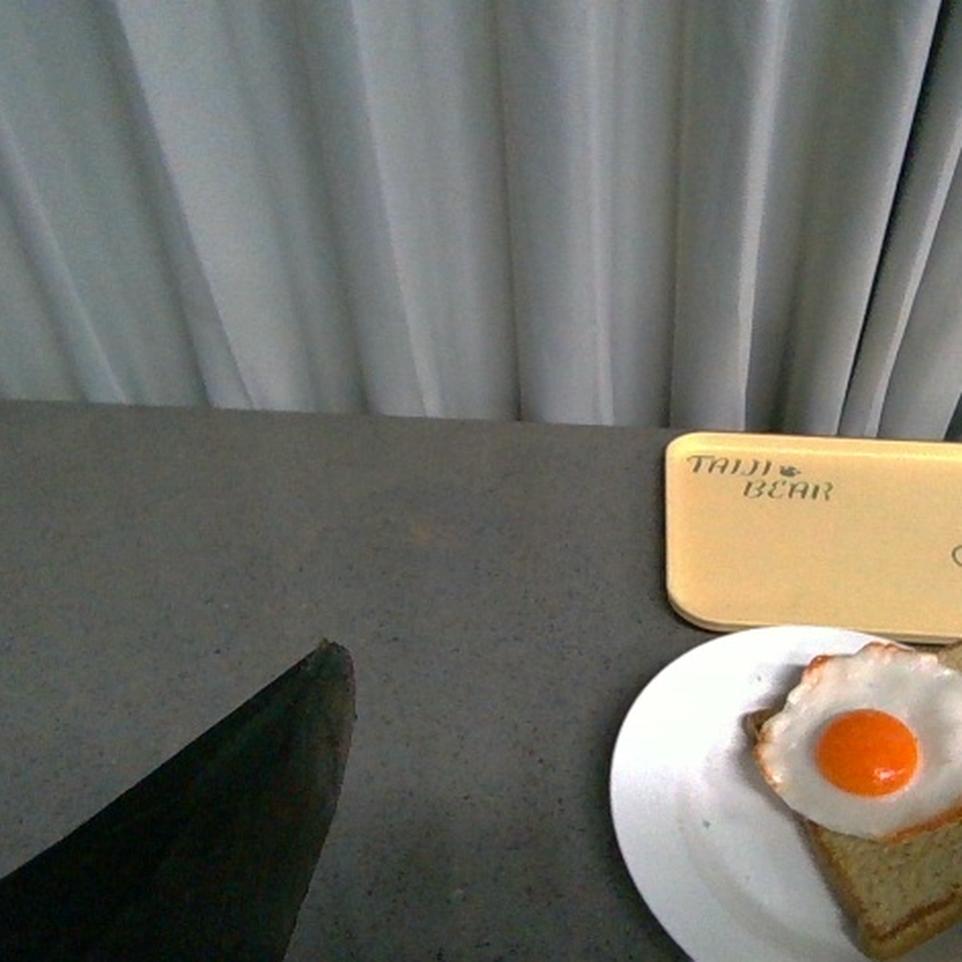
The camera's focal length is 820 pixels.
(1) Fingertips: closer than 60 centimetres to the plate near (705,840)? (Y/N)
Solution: Y.
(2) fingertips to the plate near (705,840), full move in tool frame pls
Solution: Right 3.7 centimetres, down 23.4 centimetres and forward 15.4 centimetres.
